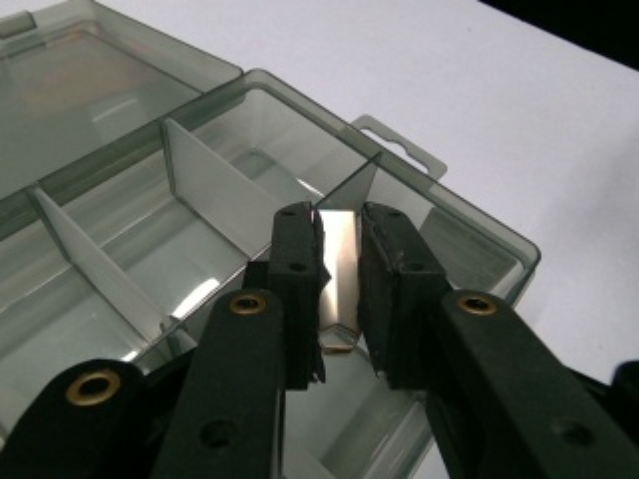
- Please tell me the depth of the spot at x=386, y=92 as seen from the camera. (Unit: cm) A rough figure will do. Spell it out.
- Twenty-five centimetres
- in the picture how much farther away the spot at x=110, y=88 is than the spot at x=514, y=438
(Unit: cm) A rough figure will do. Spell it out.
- Sixteen centimetres
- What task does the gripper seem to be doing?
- It seems to be putting a small item into a box or taking it out.
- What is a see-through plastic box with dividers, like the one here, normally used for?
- It is normally used for storing and sorting small items.
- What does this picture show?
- A black two-fingered gripper holds a small shiny metallic object over an open, see-through grey plastic box with dividers, on a white surface.
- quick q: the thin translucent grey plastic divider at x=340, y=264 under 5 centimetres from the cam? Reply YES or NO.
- NO
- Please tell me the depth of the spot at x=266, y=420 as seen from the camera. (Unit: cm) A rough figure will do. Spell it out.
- Five centimetres
